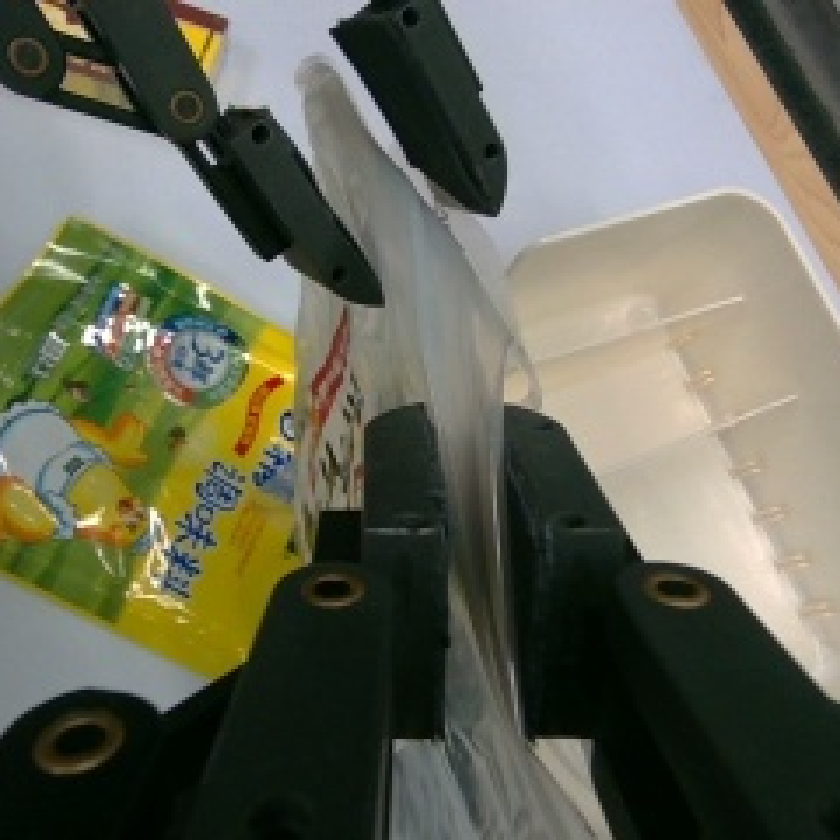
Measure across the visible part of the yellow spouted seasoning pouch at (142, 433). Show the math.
Real size ≈ 14.2 cm
Opposite edges: (54, 598), (216, 295)
Size in pixels = √((216 - 54)² + (598 - 295)²) = 344 px
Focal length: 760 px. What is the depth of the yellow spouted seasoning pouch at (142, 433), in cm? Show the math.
Distance = focal length × real size / size in pixels = 760 × 14.2 / 344 = 31.4 cm
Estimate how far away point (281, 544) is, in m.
0.33
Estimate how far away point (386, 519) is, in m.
0.08
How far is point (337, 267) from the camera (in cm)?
13.4
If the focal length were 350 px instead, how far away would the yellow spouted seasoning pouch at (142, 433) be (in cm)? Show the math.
Distance = focal length × real size / size in pixels = 350 × 14.2 / 344 = 14.4 cm
